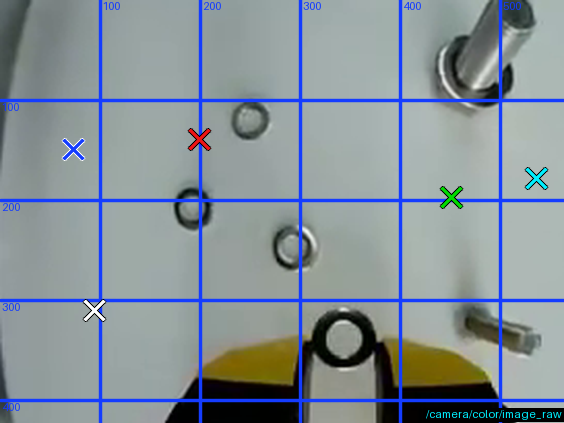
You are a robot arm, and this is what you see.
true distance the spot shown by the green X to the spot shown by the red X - 0.116 m
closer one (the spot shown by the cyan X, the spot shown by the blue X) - the spot shown by the cyan X
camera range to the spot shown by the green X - 0.180 m
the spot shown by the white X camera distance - 0.193 m
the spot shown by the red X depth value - 0.197 m
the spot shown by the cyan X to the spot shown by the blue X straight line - 0.225 m
